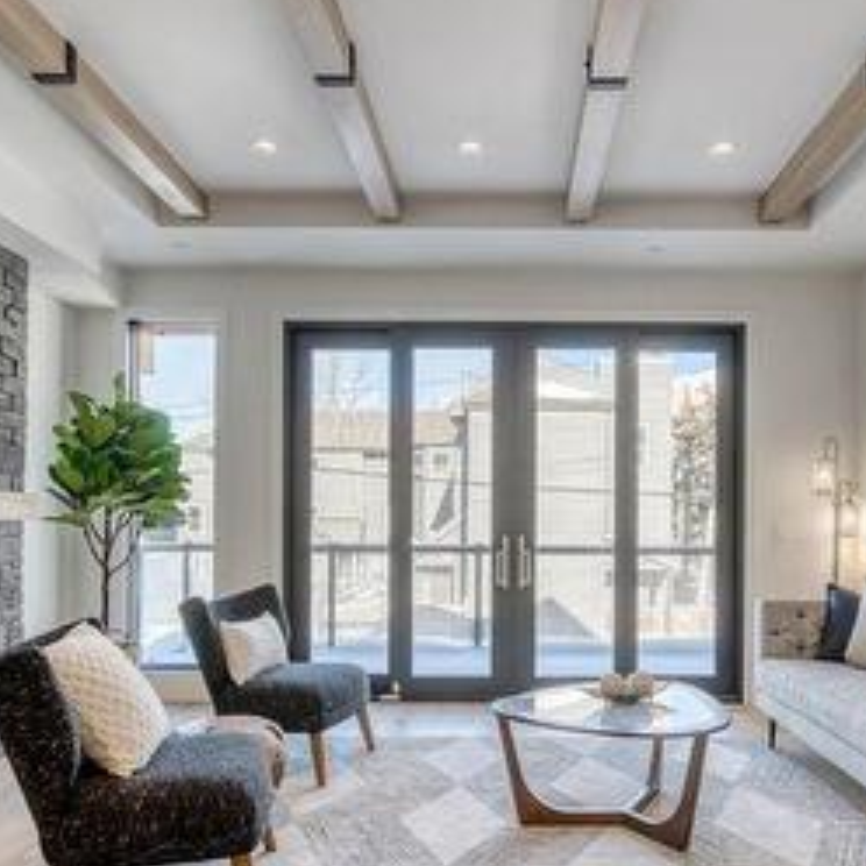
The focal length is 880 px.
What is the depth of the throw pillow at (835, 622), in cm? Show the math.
Edge pixels: (843, 586), (832, 661)
Actual size ~ 37.1 cm
Size in the image = sqrt((843 - 832)**2 + (661 - 586)**2) = 76 px
Distance = focal length * actual size / size in the image = 880 * 37.1 / 76 = 429.6 cm
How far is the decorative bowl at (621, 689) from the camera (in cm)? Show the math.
Edge pixels: (588, 690), (662, 687)
Actual size ~ 29.4 cm
Size in the image = sqrt((662 - 588)**2 + (690 - 687)**2) = 74 px
Distance = focal length * actual size / size in the image = 880 * 29.4 / 74 = 349.6 cm
